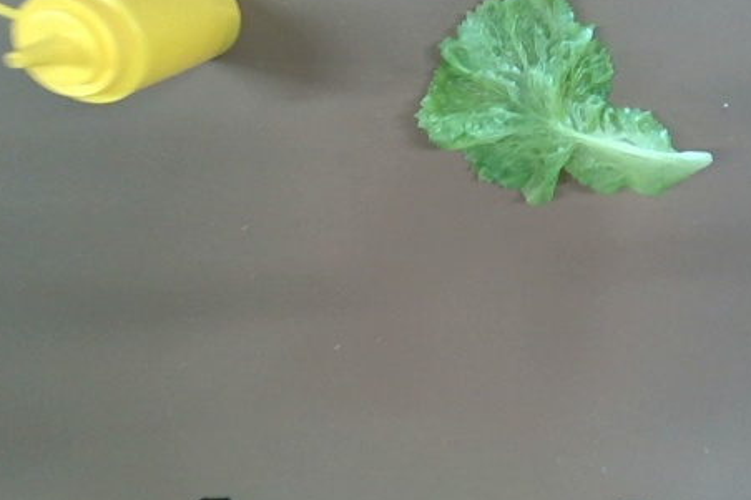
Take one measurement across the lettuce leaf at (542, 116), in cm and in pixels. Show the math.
Real size ≈ 13.8 cm
Edges: (460, 26), (612, 193)
Apparent size = √((612 - 460)² + (193 - 26)²) = 226 px
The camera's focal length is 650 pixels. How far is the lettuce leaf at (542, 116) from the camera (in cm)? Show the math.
Depth = focal length · real size / apparent size = 650 · 13.8 / 226 = 39.7 cm
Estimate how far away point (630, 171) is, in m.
0.395
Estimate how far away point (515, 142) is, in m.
0.400
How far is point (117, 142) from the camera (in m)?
0.411
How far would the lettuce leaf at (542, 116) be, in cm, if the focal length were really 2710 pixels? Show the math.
Depth = focal length · real size / apparent size = 2710 · 13.8 / 226 = 165.5 cm
